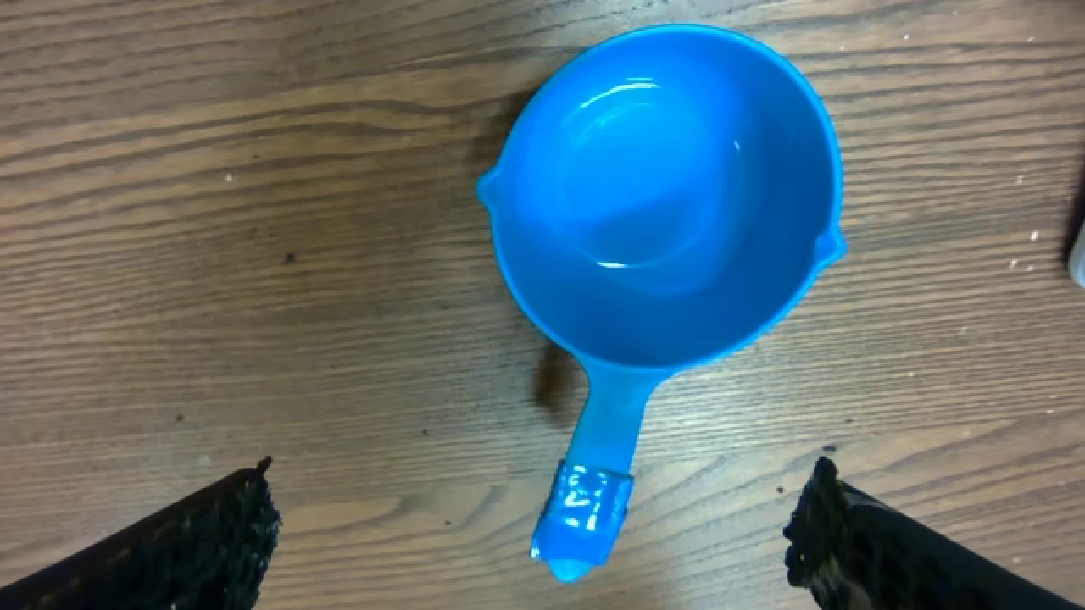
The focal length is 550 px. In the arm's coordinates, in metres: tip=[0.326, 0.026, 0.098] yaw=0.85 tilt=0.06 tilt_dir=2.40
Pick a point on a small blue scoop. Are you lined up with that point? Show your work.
Small blue scoop: pixel (662, 187)
Spot straight below the gripper: (541, 345)
Error right in the picture ≈ 0.038 m
Error up in the picture ≈ 0.035 m
Picture right, in the arm's axes = (cos(yaw), sin(yaw)) = (cos(0.85), sin(0.85)) = (0.660, 0.751)
Picture up, in the arm's axes = (-sin(yaw), cos(yaw)) = (-0.751, 0.660)
Move = error right × picture right + error up × picture up = 0.038 × (0.660, 0.751) + 0.035 × (-0.751, 0.660) = (-0.001, 0.052) m
New position = tip + move = (0.326, 0.026) + (-0.001, 0.052) = (0.325, 0.078) m
Length of the move = √((-0.001)² + 0.052²) = 0.052 m
Lined up (within 0.02 m)? 0.052 ≥ 0.02, so no
